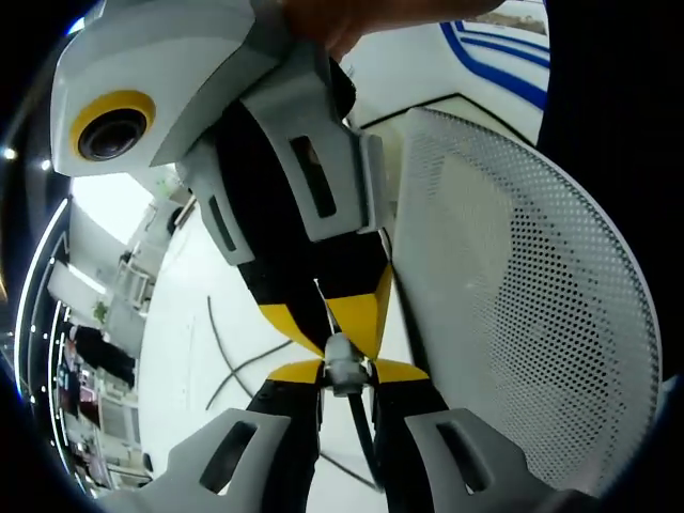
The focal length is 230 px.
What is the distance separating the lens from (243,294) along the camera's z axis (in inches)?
18.59

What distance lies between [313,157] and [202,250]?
32.23 inches

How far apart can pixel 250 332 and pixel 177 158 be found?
1.324 ft

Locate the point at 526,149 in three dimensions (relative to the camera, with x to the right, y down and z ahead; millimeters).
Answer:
(99, -60, 84)

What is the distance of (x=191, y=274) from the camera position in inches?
26.14

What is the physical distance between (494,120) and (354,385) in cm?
222.0

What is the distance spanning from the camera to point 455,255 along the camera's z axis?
7.17 inches

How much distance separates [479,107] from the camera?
60.83 inches

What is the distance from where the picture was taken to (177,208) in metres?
1.216

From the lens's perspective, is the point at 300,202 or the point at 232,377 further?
the point at 232,377

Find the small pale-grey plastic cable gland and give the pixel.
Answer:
(342, 362)

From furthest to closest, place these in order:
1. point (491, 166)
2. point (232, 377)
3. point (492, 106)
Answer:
1. point (492, 106)
2. point (232, 377)
3. point (491, 166)

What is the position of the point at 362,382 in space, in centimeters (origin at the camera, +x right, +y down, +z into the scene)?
(0.7, 5.6, 9.3)

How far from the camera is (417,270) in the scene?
26.4cm

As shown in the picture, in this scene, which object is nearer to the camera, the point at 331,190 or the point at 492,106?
the point at 331,190

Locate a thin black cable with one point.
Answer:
[363, 429]

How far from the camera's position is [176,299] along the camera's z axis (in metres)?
0.647

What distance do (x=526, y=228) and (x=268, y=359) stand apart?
1.326ft

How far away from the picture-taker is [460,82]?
62.90 inches
